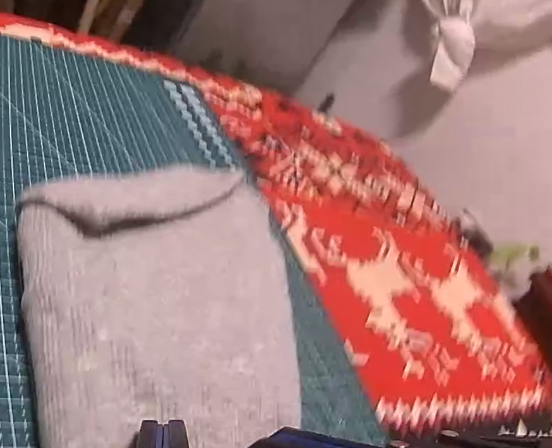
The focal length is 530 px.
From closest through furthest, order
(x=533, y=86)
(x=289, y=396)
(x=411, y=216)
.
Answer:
(x=289, y=396) < (x=411, y=216) < (x=533, y=86)

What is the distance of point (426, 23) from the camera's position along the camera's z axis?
1.588m

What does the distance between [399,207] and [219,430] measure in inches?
16.77

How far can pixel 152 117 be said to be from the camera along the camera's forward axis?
15.59 inches

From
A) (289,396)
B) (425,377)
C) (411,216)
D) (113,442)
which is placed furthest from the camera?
(411,216)

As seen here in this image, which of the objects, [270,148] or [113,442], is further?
[270,148]

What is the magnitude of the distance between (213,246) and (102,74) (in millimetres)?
252

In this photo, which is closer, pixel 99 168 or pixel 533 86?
pixel 99 168

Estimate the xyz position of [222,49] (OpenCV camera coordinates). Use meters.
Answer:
(-0.159, -0.587, 1.693)

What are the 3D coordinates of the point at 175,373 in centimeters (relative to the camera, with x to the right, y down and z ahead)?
(-3.4, 5.1, 17.2)

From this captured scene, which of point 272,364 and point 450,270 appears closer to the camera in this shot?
point 272,364

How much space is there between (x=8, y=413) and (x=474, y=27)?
4.935 ft

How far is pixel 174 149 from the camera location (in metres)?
0.374

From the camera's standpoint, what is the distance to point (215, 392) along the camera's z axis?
176 mm

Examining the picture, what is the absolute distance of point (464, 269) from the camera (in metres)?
0.530

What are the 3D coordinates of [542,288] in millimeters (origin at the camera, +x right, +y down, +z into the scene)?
(483, 93, 852)

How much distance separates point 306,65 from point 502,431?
1710mm

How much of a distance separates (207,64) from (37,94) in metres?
1.438

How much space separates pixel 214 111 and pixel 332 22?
4.877ft

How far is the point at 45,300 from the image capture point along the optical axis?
176 mm

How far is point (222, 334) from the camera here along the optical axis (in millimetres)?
199

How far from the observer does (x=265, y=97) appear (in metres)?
0.590

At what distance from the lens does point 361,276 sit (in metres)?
0.387
